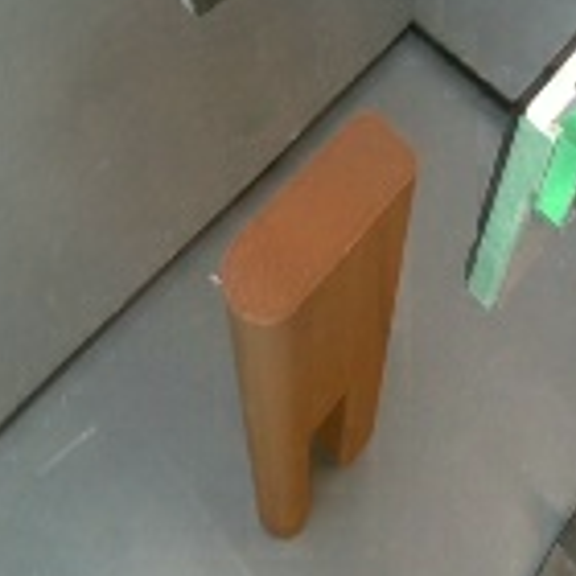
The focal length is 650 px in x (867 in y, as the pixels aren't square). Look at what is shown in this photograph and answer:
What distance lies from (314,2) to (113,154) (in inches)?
5.41

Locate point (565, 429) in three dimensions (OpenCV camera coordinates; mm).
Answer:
(133, 51, 309)

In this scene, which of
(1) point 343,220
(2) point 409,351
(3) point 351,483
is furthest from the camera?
(2) point 409,351

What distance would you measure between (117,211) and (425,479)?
17.9 centimetres

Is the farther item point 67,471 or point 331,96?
point 331,96

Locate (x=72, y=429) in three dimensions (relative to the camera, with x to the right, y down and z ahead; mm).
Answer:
(-104, 51, 315)

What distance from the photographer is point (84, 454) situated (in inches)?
12.19

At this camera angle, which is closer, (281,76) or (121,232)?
(121,232)

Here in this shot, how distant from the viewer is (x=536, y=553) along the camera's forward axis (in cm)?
28.7

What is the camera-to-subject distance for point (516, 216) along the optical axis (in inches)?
4.65

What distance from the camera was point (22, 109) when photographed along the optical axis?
11.71 inches

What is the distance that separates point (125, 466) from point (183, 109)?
0.454 ft

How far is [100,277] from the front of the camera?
0.324 metres

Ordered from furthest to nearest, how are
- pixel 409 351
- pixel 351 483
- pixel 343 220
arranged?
pixel 409 351, pixel 351 483, pixel 343 220

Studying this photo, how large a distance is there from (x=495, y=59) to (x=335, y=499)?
22.2 centimetres

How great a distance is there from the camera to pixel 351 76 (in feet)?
1.278

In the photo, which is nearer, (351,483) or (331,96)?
(351,483)

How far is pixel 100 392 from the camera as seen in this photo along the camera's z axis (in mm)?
322

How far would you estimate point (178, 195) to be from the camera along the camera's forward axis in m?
0.341

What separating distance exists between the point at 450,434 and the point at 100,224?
0.187 meters

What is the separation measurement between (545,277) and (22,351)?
0.877 feet

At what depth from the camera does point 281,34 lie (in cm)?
36.3

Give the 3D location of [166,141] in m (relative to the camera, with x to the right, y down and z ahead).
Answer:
(-0.063, -0.057, 0.334)
